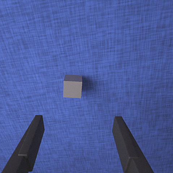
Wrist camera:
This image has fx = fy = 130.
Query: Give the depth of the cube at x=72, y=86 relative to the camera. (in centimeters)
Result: Roughly 17.4 cm.
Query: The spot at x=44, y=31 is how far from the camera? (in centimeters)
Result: Roughly 16.6 cm.
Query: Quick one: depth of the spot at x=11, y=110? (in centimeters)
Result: Roughly 21.4 cm.
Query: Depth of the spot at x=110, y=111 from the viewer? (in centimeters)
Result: Roughly 22.4 cm.
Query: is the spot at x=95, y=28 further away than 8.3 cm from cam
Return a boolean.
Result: True
